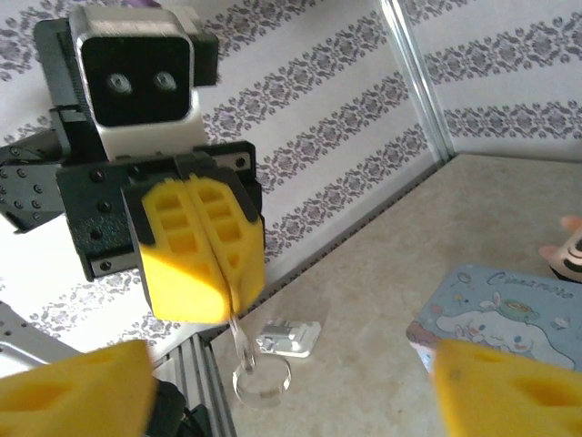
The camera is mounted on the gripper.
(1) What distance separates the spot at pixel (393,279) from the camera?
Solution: Depth: 603 millimetres.
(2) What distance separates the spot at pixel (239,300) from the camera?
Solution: Depth: 133 millimetres.
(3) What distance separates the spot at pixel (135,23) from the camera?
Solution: Depth: 141 millimetres.
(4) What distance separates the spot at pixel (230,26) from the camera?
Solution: Depth: 669 millimetres.
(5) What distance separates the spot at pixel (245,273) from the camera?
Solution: Depth: 139 millimetres.
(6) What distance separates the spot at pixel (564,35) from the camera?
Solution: Depth: 529 millimetres.
